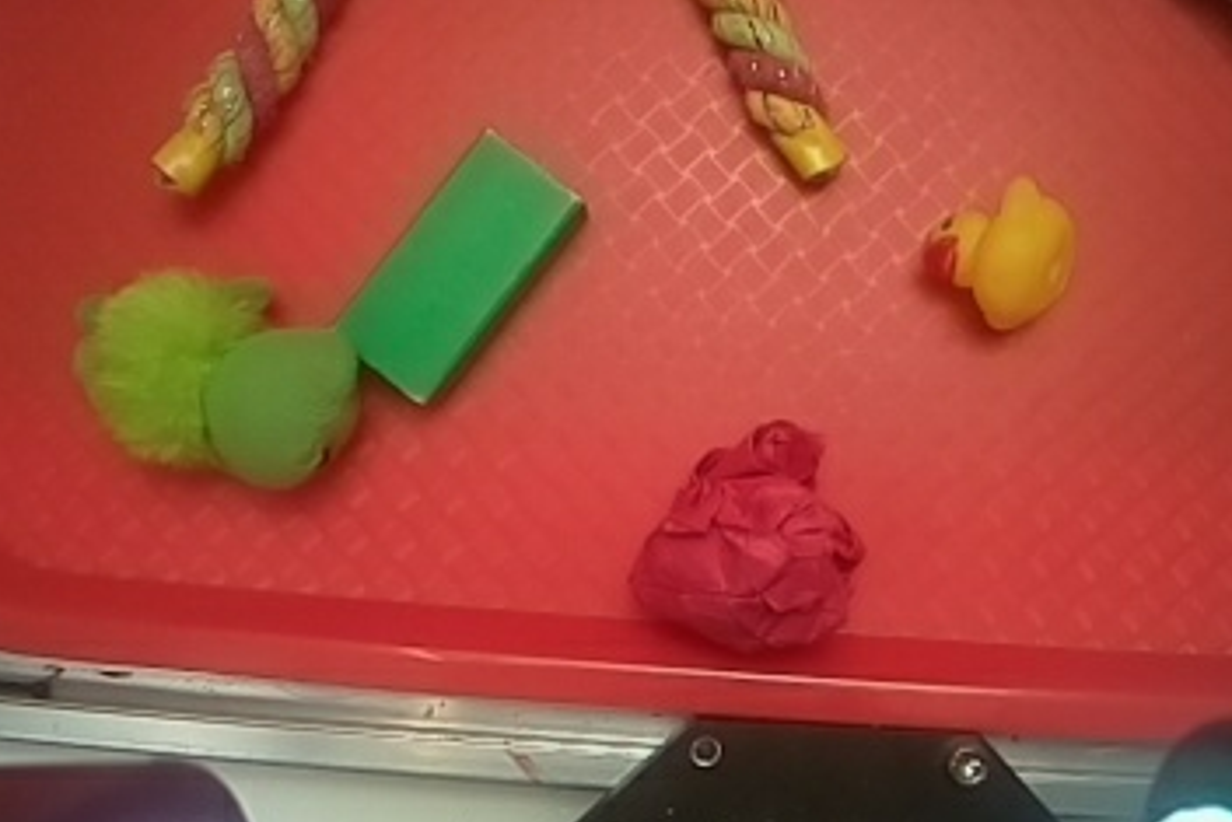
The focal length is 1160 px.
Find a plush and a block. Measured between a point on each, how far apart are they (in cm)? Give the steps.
Plush: at (218, 376), depth ≈ 26.0 cm
Block: at (470, 267), depth ≈ 27.2 cm
Offset in the image plane ≈ 6.1 cm
Depth offset = 27.2 − 26.0 = 1.2 cm
Straight-line distance = √(offset in the image plane² + depth offset²) = √(6.1² + 1.2²) = 6.2 cm
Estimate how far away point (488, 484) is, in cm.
28.2
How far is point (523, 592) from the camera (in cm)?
28.1
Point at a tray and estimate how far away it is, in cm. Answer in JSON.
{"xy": [663, 680], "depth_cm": 26.8}
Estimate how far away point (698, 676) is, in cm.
26.8
